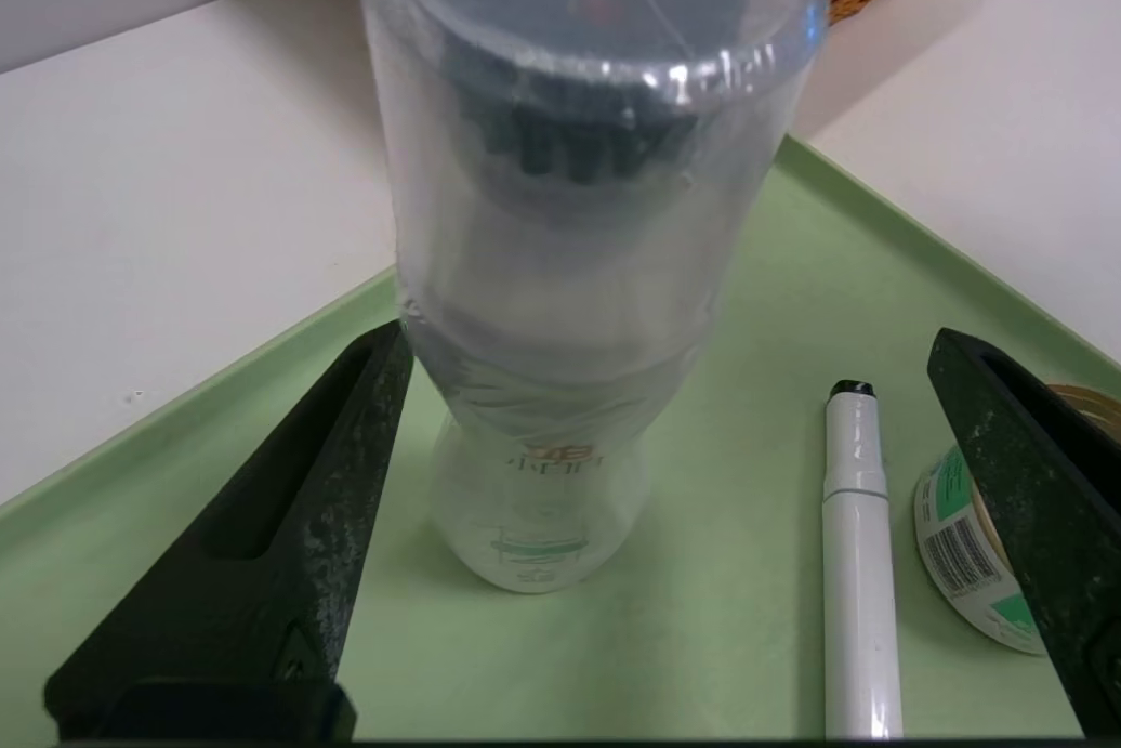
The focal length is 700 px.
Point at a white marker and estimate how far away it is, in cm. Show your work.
Location: (858, 572)
Edge pixels: (823, 561), (890, 559)
Size in the image = √((890 − 823)² + (561 − 559)²) = 67 px
Actual size ≈ 1.7 cm
Distance from the camera = focal length × actual size / size in the image = 700 × 1.7 / 67 = 17.8 cm
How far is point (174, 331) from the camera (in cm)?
20.4
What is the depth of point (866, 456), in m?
0.19
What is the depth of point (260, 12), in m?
0.28
